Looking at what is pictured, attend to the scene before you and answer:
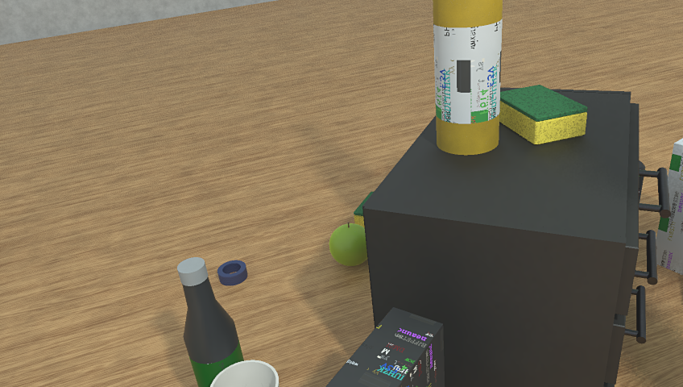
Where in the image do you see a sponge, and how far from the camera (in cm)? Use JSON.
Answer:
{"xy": [542, 114], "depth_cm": 65.9}

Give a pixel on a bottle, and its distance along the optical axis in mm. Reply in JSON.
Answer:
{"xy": [206, 325], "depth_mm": 622}

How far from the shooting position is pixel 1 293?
1014 millimetres

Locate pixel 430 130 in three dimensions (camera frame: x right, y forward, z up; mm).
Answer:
(120, 749, 85)

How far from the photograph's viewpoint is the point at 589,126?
2.315 ft

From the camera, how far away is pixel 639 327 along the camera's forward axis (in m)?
0.70

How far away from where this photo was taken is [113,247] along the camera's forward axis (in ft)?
3.67

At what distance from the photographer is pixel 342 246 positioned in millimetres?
935

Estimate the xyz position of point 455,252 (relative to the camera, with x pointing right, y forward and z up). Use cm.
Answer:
(11.4, 55.7, -5.9)

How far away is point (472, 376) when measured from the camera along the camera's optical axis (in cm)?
62.6

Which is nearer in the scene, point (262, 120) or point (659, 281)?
point (659, 281)

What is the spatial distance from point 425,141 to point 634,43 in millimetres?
1662

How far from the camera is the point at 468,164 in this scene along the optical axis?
64.5cm

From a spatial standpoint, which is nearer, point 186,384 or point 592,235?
point 592,235

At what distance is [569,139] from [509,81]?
115.5 centimetres

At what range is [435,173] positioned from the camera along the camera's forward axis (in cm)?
63.4

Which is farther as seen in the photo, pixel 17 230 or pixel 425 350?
pixel 17 230

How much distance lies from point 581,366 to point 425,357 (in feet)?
0.56

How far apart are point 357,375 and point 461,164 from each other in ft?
0.92
